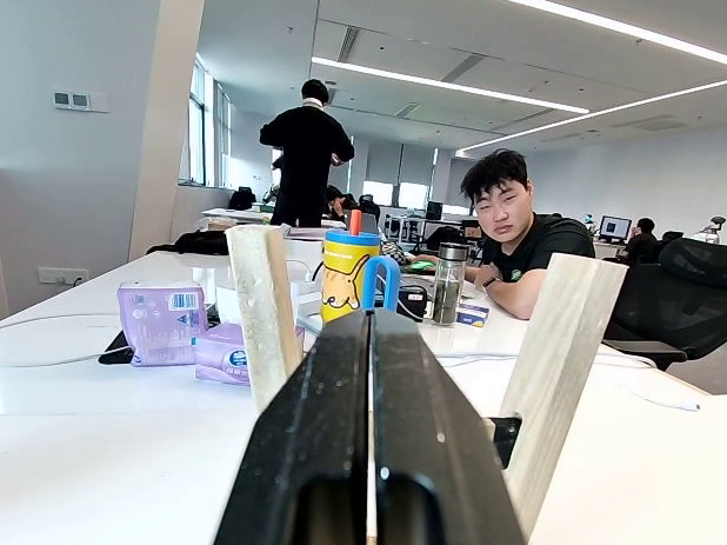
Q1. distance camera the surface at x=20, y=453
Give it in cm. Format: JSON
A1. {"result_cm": 28.0}

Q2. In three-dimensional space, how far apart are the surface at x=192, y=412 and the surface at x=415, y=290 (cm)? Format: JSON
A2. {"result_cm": 53.4}

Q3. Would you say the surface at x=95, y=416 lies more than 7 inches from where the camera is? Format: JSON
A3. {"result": true}

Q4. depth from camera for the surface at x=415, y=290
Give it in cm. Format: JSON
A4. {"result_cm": 79.5}

